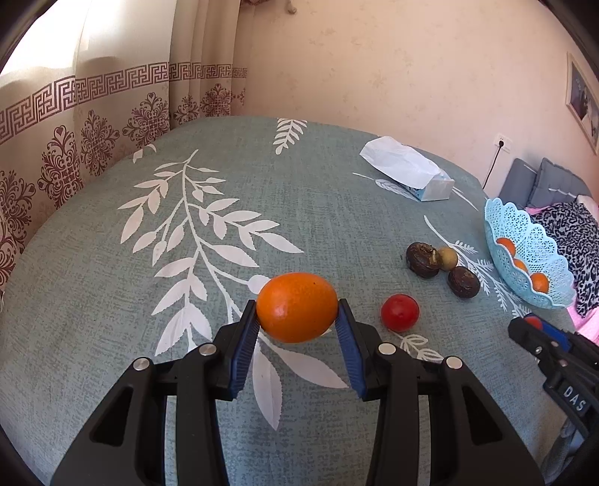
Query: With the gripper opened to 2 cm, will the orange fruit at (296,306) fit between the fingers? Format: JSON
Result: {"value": false}
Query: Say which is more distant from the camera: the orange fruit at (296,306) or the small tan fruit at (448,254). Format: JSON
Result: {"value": "small tan fruit"}
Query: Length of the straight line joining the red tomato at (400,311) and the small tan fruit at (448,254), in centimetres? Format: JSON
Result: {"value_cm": 10.8}
